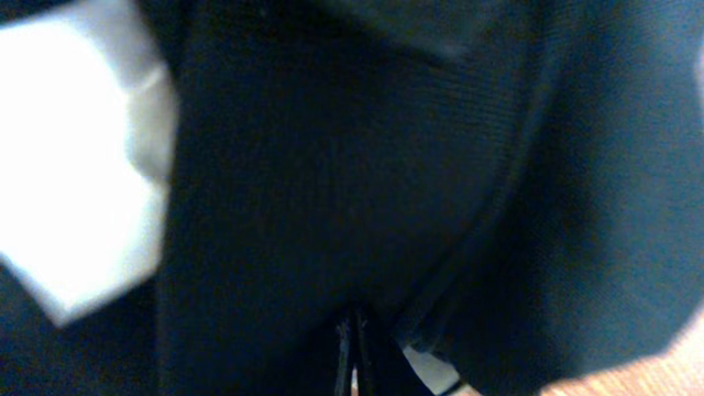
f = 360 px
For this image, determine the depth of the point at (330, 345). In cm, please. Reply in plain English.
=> From where the picture was taken, the point at (330, 345) is about 7 cm away.
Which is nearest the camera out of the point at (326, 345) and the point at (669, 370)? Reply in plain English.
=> In the depth comparison of the point at (326, 345) and the point at (669, 370), the closer one is the point at (326, 345).
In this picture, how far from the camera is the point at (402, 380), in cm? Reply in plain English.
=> The point at (402, 380) has a depth from the camera of 6 cm.
